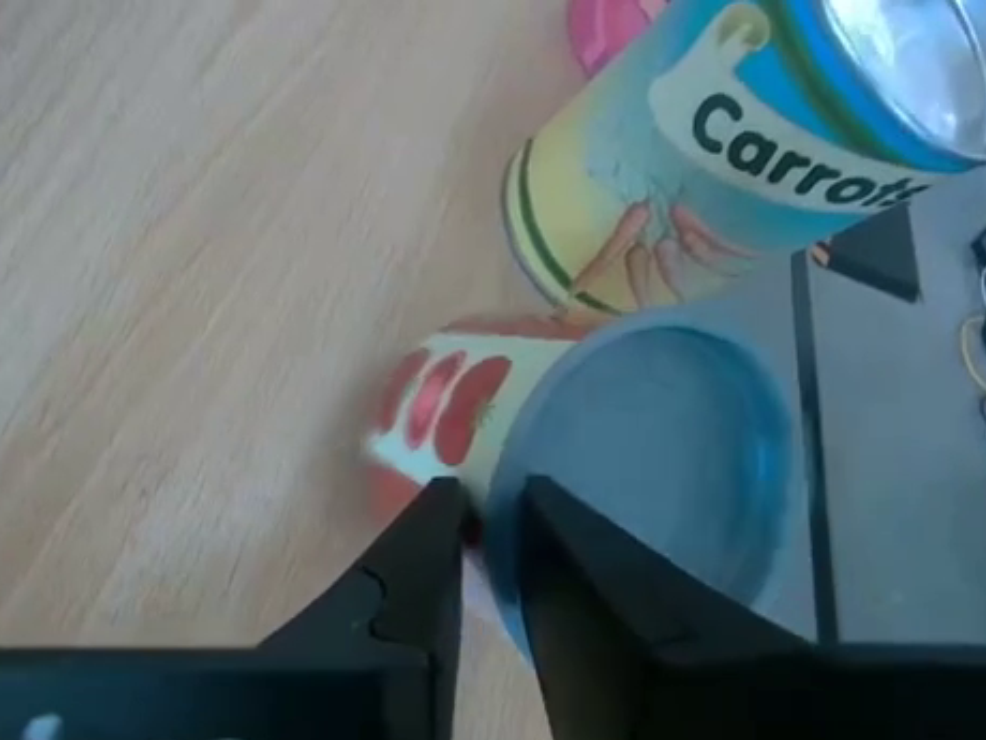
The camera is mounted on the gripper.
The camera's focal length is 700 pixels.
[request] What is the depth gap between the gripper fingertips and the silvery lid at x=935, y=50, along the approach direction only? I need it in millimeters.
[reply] 40 mm.
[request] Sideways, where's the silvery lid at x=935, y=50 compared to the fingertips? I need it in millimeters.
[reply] Right 79 mm.
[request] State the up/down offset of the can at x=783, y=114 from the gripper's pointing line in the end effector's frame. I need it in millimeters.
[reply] Up 58 mm.
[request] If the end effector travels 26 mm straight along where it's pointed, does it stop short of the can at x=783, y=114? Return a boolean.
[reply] True
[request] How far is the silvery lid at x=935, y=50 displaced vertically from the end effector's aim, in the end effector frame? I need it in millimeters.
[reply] Up 69 mm.
